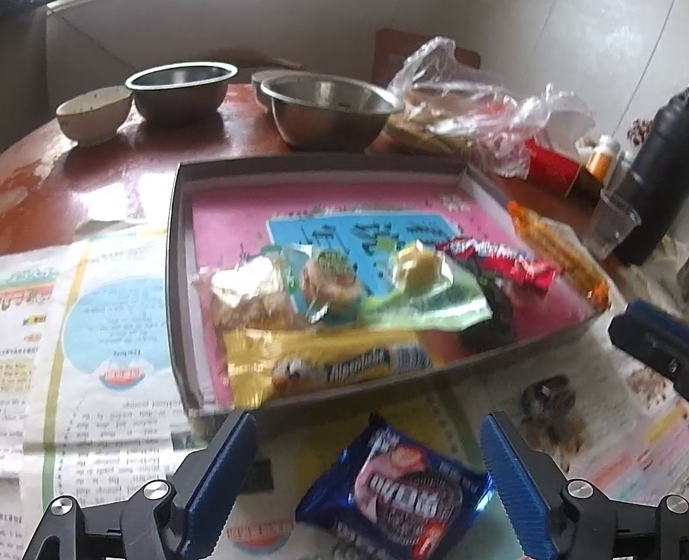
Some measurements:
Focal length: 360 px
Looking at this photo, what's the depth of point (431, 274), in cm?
Approx. 22.5 centimeters.

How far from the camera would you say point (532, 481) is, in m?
Approx. 0.069 meters.

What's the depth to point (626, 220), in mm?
Approx. 340 millimeters.

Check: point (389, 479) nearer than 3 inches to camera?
No.

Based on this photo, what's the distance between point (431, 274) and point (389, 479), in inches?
Approx. 5.1 inches.

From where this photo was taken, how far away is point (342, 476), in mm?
Approx. 143 millimeters.

